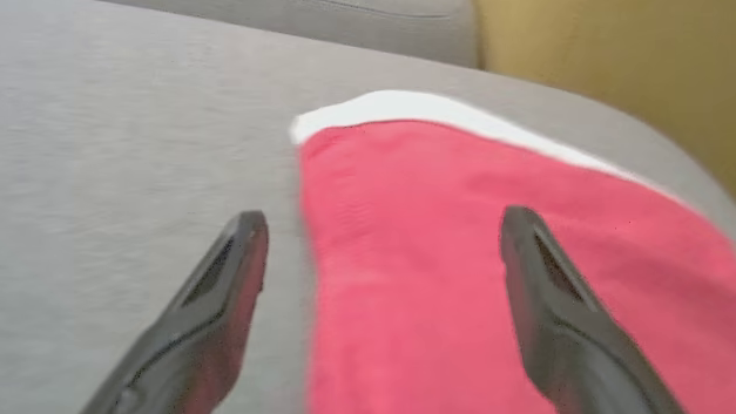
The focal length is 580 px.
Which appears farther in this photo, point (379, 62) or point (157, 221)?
point (379, 62)

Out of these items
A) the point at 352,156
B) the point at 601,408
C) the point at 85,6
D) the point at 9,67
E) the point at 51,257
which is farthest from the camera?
the point at 85,6

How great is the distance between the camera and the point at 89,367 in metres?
0.154

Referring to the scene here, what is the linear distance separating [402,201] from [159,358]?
11.7cm

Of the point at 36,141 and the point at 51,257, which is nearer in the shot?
the point at 51,257

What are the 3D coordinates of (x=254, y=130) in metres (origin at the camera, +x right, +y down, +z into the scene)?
(-0.048, -0.032, 0.242)

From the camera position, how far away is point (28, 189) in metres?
0.189

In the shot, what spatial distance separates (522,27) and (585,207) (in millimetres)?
327

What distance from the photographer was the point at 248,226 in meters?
0.100

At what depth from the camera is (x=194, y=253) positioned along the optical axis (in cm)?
18.7

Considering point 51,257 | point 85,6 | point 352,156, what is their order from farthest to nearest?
1. point 85,6
2. point 352,156
3. point 51,257

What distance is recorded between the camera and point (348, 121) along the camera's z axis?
0.208 m

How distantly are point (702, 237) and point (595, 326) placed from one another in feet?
0.552

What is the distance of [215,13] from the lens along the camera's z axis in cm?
43.8

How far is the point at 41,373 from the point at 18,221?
5.4 centimetres

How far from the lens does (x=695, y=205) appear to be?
0.308 meters

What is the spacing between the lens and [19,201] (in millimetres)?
184

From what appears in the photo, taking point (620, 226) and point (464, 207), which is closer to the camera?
point (464, 207)

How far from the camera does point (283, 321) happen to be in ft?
0.586

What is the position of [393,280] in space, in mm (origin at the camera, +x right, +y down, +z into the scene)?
(7, 21, 167)

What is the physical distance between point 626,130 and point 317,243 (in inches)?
10.07

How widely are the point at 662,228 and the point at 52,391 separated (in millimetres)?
204

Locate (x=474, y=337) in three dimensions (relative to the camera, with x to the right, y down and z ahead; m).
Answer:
(0.028, 0.034, 0.151)
